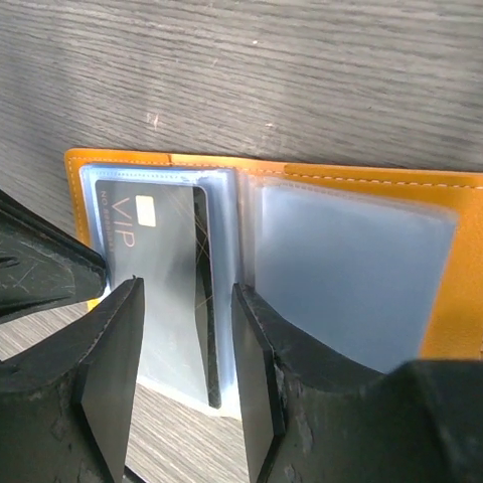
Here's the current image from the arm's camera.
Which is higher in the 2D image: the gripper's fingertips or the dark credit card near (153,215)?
the dark credit card near (153,215)

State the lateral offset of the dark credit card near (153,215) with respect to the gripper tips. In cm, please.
1.1 cm to the left

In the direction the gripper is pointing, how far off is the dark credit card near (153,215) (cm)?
2.5 cm

